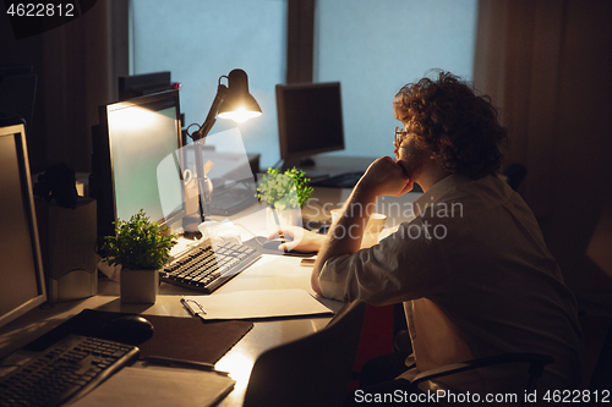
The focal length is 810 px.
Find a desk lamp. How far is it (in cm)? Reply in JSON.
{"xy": [223, 109], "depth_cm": 219.0}
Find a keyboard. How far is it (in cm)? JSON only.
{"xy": [208, 265], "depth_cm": 194.0}
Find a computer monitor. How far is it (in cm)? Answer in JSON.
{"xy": [138, 160], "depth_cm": 190.9}
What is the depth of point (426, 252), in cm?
160.9
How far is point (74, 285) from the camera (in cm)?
173.4
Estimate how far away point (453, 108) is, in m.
1.717
